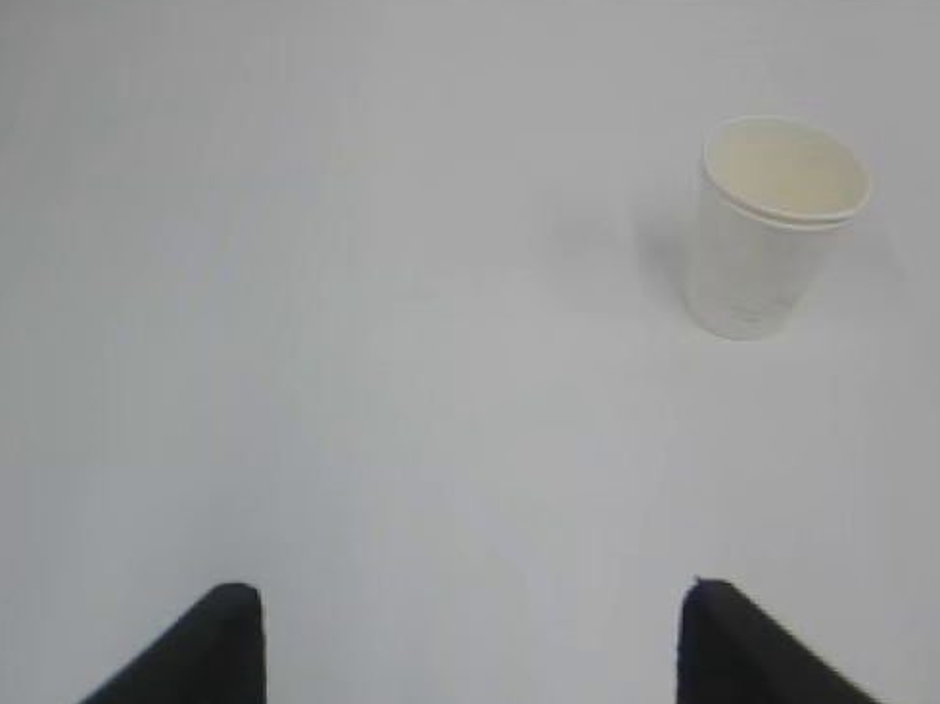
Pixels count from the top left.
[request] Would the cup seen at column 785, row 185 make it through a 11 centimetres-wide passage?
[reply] Yes.
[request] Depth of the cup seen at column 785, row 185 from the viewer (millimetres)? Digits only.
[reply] 464
